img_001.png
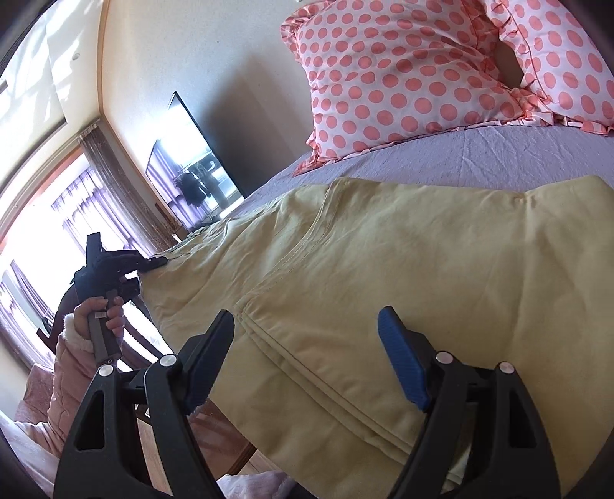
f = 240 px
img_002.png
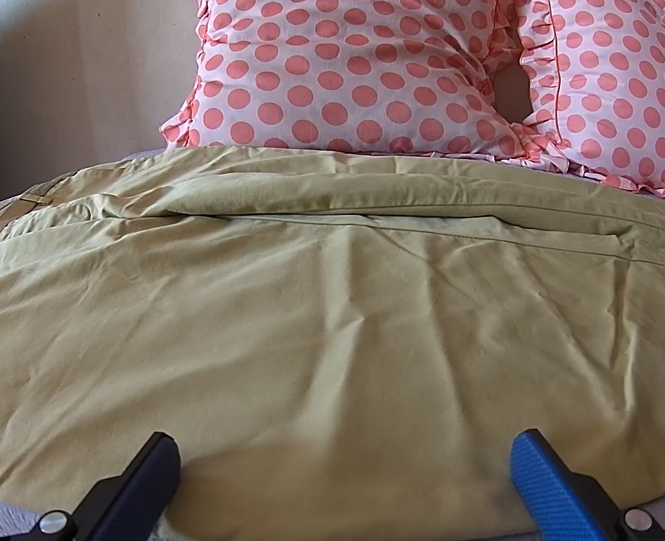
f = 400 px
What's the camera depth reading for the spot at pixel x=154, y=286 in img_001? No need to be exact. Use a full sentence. The range from the camera to the spot at pixel x=154, y=286 in img_001 is 299 mm.
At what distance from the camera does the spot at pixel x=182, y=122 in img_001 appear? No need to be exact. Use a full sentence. The depth of the spot at pixel x=182, y=122 in img_001 is 752 mm.
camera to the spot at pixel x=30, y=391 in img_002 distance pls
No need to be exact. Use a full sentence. From where the picture was taken, the spot at pixel x=30, y=391 in img_002 is about 126 mm away.
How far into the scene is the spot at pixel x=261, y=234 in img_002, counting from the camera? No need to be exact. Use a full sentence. The camera is separated from the spot at pixel x=261, y=234 in img_002 by 247 mm.
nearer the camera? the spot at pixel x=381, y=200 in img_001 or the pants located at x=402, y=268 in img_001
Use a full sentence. Looking at the spot at pixel x=381, y=200 in img_001 and the pants located at x=402, y=268 in img_001, the camera sits closer to the pants located at x=402, y=268 in img_001.
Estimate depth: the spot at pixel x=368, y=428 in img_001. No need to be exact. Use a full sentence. The distance from the camera to the spot at pixel x=368, y=428 in img_001 is 83 mm.
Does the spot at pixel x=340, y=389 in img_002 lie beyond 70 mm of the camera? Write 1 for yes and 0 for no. 1
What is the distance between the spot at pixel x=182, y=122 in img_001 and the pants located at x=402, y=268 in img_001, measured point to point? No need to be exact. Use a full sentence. The estimated distance from the pants located at x=402, y=268 in img_001 to the spot at pixel x=182, y=122 in img_001 is 978 mm.
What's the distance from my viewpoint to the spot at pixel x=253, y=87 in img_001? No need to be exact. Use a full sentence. The spot at pixel x=253, y=87 in img_001 sits 663 mm from the camera.
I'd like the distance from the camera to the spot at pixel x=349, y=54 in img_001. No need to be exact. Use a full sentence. The z-distance from the camera to the spot at pixel x=349, y=54 in img_001 is 338 mm.
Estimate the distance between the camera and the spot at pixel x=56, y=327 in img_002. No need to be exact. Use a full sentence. The distance from the camera to the spot at pixel x=56, y=327 in img_002 is 164 mm.
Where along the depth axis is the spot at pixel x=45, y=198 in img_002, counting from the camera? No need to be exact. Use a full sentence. From the lens, the spot at pixel x=45, y=198 in img_002 is about 363 mm away.
